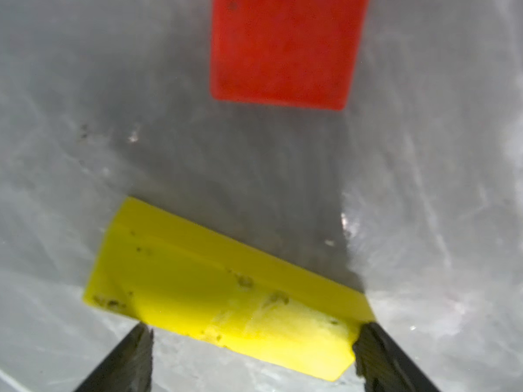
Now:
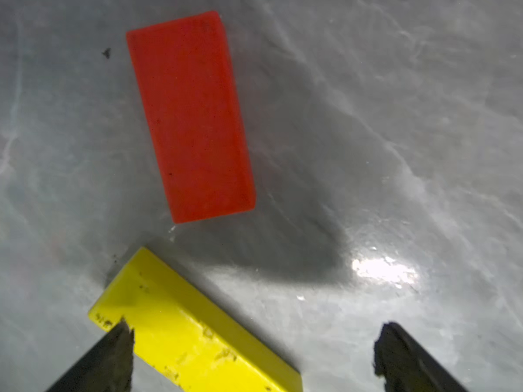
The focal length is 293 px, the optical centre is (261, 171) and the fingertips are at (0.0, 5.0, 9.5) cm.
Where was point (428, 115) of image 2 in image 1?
out of view
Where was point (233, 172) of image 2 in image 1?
[336, 40]
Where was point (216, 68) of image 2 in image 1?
out of view
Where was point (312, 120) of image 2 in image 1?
[449, 3]
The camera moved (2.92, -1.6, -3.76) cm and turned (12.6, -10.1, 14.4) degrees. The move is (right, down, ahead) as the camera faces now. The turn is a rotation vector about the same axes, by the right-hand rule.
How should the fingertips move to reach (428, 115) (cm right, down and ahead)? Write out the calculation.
Match in image 1: out of view, so can't triangulate
Estimated depth ≈ 10.4 cm
Right of the camera = (x − centre x) × depth ÷ focal length = (428 − 261) × 10.4 ÷ 293 = 5.9 cm
Down from the camera = (y − centre y) × depth ÷ focal length = (115 − 171) × 10.4 ÷ 293 = -2.0 cm
Offset = (right, down, depth) − fingertips = (5.9, -2.0, 10.4) − (0.0, 5.0, 9.5) = (5.9, -7.0, 0.9) cm
Between the fingers? no
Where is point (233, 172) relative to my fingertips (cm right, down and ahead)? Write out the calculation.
Match in image 1: (336, 40)
Lens distortion: small
With the camera's turn undone = (336, 40) rotated by (-12.6, 10.1, -14.4) degrees = (358, 86)
Disparity in x = 358 − 233 = 125 px
Pixels from centre = 358 − 261 = 97 px
Depth = (focal length × move right − pixels from centre × move ahead) ÷ disparity = (293 × 2.92 − 97 × (-3.76)) ÷ 125 = (855.56 − (-364.72)) ÷ 125 = 1220.28 ÷ 125 = 9.8 cm
Right of the camera = (x − centre x) × depth ÷ focal length = (233 − 261) × 9.8 ÷ 293 = -0.9 cm
Down from the camera = (y − centre y) × depth ÷ focal length = (172 − 171) × 9.8 ÷ 293 = 0.0 cm
Offset = (right, down, depth) − fingertips = (-0.9, 0.0, 9.8) − (0.0, 5.0, 9.5) = (-0.9, -5.0, 0.3) cm
Between the fingers? no
